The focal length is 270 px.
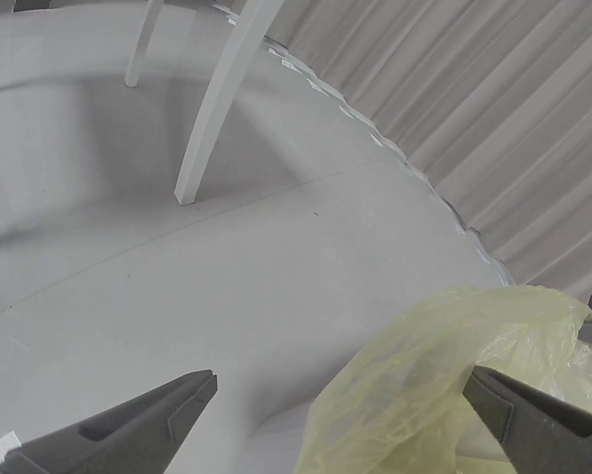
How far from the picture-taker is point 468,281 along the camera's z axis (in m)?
0.788

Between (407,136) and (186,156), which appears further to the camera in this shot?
(407,136)

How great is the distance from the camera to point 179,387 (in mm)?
77

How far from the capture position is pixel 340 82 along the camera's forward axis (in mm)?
1254

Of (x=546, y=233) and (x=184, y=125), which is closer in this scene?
(x=184, y=125)

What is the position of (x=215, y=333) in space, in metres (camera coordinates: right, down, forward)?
(-0.102, 0.119, 0.320)

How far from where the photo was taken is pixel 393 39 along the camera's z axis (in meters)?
0.988

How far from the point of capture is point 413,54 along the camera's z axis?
999 millimetres

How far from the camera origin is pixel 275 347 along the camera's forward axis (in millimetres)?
348

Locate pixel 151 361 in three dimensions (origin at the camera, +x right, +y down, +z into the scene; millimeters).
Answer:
(-161, 134, 264)

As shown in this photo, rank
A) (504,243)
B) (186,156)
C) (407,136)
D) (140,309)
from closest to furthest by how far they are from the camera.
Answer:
(140,309), (186,156), (504,243), (407,136)

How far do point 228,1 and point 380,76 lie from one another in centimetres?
122.8

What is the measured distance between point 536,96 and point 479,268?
29.44 inches

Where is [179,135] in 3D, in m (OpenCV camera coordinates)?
(-0.237, -0.202, 0.509)

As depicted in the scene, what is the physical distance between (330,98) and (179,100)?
0.877 meters

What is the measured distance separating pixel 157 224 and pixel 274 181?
0.275 meters

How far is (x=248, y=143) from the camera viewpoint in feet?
2.025

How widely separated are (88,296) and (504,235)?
1.387 meters

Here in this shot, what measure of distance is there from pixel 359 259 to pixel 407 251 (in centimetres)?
20.8

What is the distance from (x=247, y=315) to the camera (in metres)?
0.357

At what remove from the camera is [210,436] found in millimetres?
242

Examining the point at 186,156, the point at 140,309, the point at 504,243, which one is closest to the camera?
the point at 140,309

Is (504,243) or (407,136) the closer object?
(504,243)
